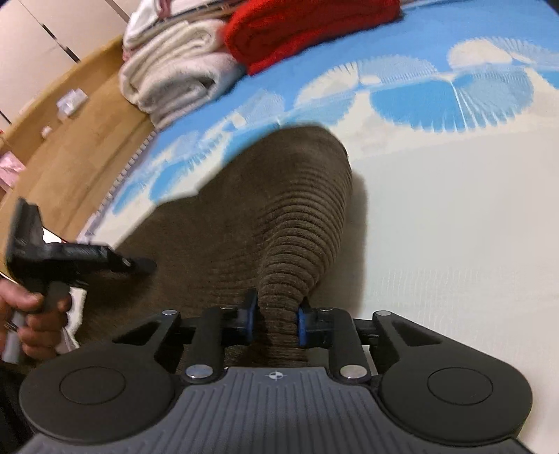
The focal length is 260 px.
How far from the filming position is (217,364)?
61 millimetres

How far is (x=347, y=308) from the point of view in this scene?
0.635 feet

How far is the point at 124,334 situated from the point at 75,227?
1121mm

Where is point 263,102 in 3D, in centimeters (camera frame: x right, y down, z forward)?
(-3.5, -31.1, 55.4)

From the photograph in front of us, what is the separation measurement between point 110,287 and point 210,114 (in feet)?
2.337

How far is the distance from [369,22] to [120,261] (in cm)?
82.1

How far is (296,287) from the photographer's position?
0.410 ft

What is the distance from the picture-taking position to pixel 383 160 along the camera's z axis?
0.261 metres

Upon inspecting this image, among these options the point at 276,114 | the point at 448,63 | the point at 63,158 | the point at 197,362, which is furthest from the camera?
the point at 63,158

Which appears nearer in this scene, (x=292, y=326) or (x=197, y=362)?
(x=197, y=362)

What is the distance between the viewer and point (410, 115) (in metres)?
0.277

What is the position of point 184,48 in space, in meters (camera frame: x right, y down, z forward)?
(-0.350, -0.700, 0.745)

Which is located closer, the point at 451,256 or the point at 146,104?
the point at 451,256

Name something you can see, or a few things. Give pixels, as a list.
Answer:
- pants (300, 223)

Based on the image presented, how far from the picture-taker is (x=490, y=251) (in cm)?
14.8

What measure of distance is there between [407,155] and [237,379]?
27.0cm

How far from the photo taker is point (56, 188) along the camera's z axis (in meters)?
0.777

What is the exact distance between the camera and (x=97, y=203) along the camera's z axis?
931mm
